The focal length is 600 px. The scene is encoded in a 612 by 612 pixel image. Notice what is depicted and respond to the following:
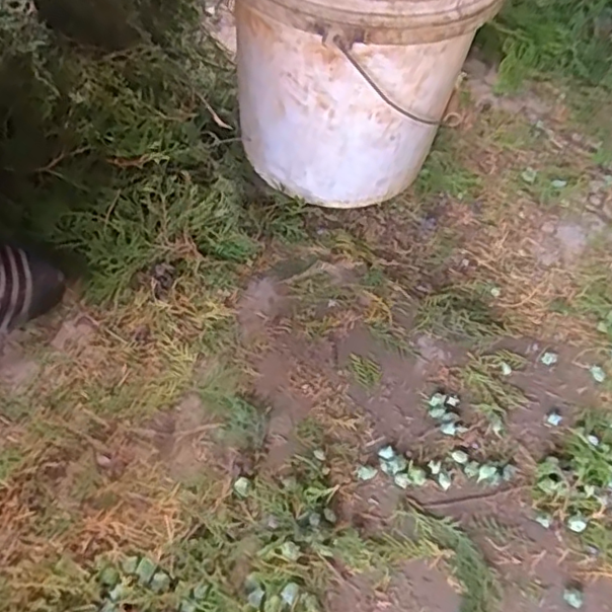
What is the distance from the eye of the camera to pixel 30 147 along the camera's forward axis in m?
0.56

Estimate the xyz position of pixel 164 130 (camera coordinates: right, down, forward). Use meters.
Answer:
(-0.150, -0.187, 0.617)

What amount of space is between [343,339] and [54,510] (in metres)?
0.28

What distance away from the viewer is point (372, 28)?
469mm

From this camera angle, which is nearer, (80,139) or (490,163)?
(80,139)

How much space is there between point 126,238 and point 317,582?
1.147 feet

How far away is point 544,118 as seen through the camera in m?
0.79

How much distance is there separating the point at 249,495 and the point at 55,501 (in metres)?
0.15

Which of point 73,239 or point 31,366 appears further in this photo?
point 73,239

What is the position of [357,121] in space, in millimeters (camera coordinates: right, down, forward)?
(48, -177, 559)

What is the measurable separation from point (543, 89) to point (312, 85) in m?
0.44

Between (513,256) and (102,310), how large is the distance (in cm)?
43.2

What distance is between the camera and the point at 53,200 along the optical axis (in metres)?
0.57

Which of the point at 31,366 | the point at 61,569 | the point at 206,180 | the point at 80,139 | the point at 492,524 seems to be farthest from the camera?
the point at 206,180

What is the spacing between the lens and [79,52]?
623 millimetres

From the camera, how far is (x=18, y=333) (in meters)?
0.54

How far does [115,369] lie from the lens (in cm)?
52.6

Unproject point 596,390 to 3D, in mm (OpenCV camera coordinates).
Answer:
(259, 74, 547)

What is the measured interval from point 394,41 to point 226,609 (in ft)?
1.46

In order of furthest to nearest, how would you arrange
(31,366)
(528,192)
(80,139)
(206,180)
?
1. (528,192)
2. (206,180)
3. (80,139)
4. (31,366)

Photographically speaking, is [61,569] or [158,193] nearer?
[61,569]

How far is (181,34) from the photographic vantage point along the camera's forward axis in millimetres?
775

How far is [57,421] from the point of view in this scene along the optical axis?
496mm
